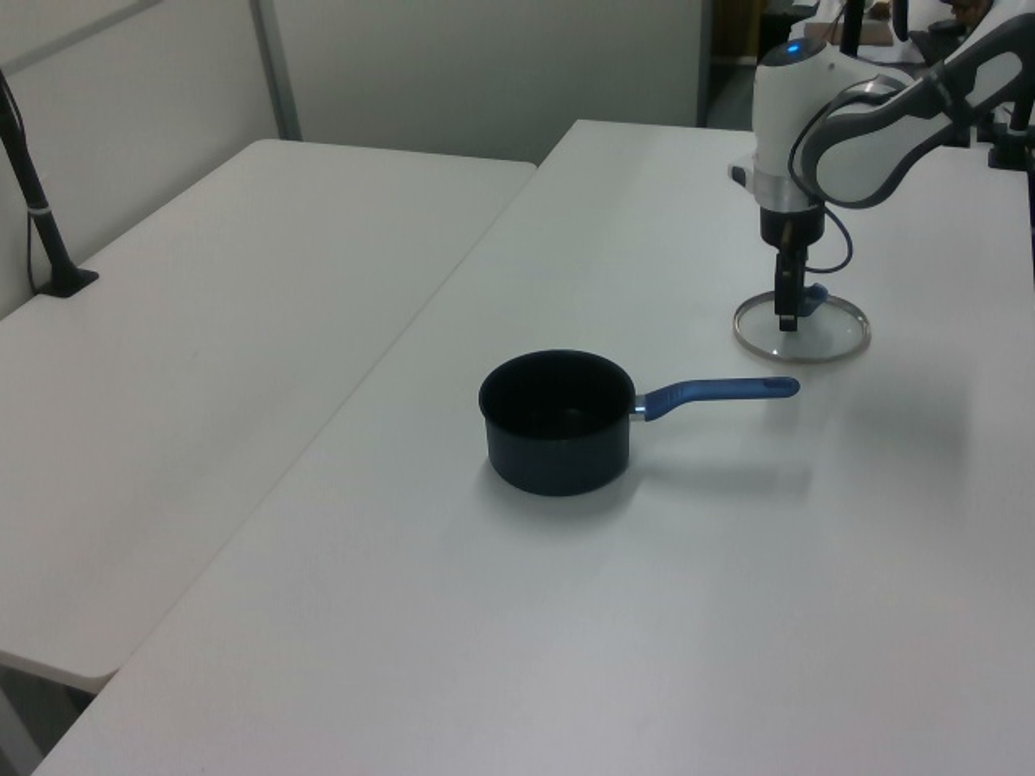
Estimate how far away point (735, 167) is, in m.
1.197
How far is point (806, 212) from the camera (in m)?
1.157
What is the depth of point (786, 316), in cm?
122.7
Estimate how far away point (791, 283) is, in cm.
117.4
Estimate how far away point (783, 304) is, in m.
1.205
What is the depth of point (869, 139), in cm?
96.3
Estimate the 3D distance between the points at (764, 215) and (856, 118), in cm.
21.5
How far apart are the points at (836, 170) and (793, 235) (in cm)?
18.4
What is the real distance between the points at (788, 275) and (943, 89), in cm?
30.2
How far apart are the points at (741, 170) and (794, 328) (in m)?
0.211
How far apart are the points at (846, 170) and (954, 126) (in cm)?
10.4
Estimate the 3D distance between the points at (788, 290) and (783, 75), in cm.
25.9
